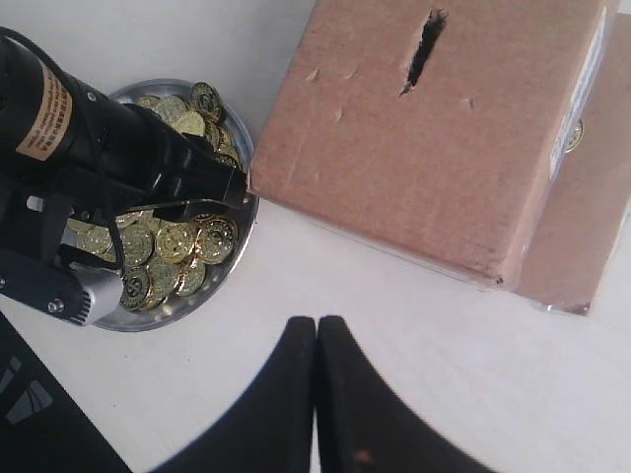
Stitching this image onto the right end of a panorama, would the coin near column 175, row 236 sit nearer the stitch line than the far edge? yes
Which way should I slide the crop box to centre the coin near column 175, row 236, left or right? left
